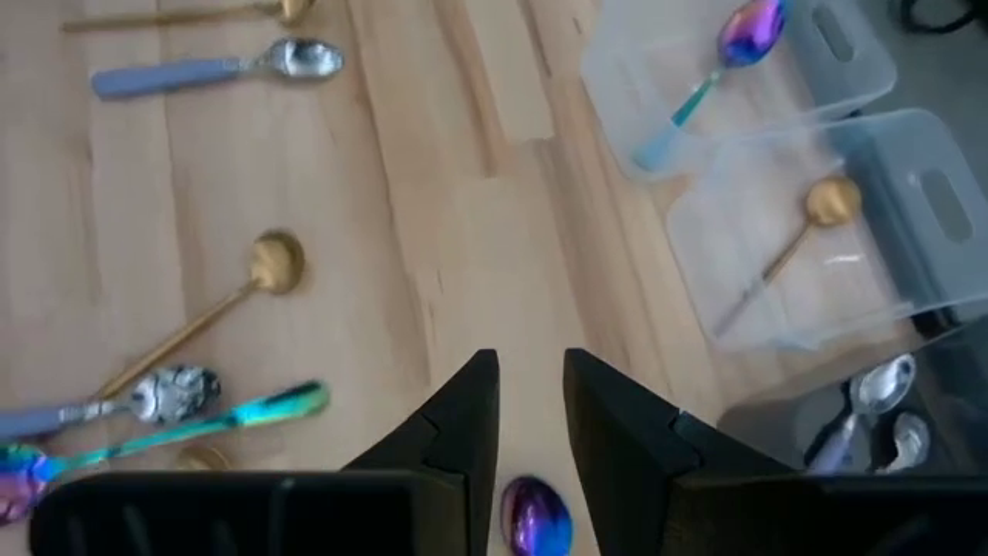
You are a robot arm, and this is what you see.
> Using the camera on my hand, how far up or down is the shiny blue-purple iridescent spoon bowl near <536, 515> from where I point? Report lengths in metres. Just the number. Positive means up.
-0.165
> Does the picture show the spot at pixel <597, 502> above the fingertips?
No
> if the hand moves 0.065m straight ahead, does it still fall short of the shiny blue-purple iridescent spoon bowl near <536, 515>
Yes
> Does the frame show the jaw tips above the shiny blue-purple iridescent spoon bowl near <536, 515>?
Yes
